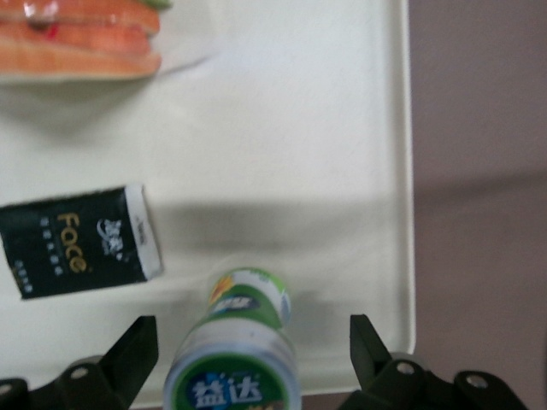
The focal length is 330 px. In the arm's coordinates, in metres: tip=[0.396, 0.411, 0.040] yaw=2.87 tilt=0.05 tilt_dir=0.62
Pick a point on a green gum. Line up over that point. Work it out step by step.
Green gum: pixel (244, 360)
Spot straight below the gripper: (256, 318)
Offset right in the picture: about -0.001 m
Offset up in the picture: about 0.003 m
Picture right, in the arm's axes = (cos(yaw), sin(yaw)) = (cos(2.87), sin(2.87)) = (-0.963, 0.268)
Picture up, in the arm's axes = (-sin(yaw), cos(yaw)) = (-0.268, -0.963)
Move = offset right * picture right + offset up * picture up = -0.001 * (-0.963, 0.268) + 0.003 * (-0.268, -0.963) = (0.000, -0.003) m
Goal = tip + move = (0.396, 0.411) + (0.000, -0.003) = (0.396, 0.408) m
Distance to move = sqrt(0.000^2 + (-0.003)^2) = 0.003 m
Lined up before the move (within 0.02 m)? 0.003 < 0.02, so yes
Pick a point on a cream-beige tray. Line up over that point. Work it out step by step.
Cream-beige tray: pixel (299, 128)
Spot straight below the gripper: (256, 318)
Offset right in the picture: about 0.023 m
Offset up in the picture: about 0.090 m
Picture right, in the arm's axes = (cos(yaw), sin(yaw)) = (cos(2.87), sin(2.87)) = (-0.963, 0.268)
Picture up, in the arm's axes = (-sin(yaw), cos(yaw)) = (-0.268, -0.963)
Move = offset right * picture right + offset up * picture up = 0.023 * (-0.963, 0.268) + 0.090 * (-0.268, -0.963) = (-0.046, -0.081) m
Goal = tip + move = (0.396, 0.411) + (-0.046, -0.081) = (0.350, 0.330) m
Distance to move = sqrt((-0.046)^2 + (-0.081)^2) = 0.093 m
Lined up before the move (within 0.02 m)? 0.093 >= 0.02, so no
